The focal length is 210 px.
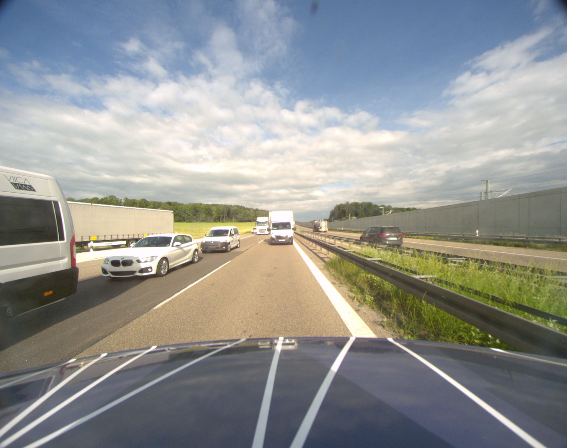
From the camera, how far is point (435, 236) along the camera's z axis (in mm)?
27134

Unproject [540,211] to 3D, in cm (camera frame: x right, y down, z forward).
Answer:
(2491, -115, 2086)

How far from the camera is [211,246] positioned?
13.2 meters

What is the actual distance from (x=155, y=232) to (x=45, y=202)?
2293 centimetres

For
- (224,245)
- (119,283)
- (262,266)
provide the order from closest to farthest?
(119,283)
(262,266)
(224,245)

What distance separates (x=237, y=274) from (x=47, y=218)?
519cm

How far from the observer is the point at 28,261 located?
3.03m

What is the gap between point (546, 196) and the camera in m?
20.4

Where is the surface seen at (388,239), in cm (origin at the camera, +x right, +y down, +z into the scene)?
(670, 97, 1363)

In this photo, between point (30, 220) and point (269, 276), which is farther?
point (269, 276)

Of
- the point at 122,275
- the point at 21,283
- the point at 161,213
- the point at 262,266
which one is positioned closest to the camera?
the point at 21,283

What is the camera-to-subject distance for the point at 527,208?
2193cm

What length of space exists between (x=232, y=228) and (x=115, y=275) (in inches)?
386

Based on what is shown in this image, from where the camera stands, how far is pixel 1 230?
3.42m

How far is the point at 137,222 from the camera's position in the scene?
71.1 feet

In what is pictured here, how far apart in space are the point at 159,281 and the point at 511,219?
33387 millimetres

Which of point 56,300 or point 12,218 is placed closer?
point 12,218

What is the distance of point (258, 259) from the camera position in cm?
1096

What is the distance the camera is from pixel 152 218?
23.5m

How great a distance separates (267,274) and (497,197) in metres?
31.1

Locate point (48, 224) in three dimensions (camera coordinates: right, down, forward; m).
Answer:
(-3.80, 0.01, 3.38)

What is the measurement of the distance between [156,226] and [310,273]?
888 inches

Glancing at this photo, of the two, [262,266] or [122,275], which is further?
[262,266]
